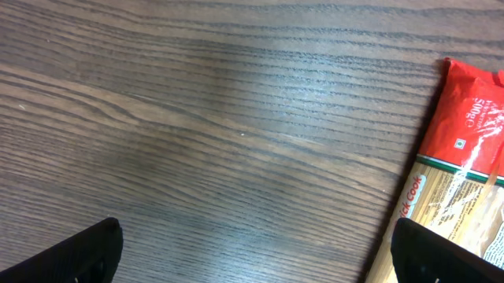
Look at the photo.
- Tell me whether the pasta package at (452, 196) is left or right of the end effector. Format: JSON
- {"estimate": "right"}
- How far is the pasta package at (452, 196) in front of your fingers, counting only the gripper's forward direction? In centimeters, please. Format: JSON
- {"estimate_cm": 6}
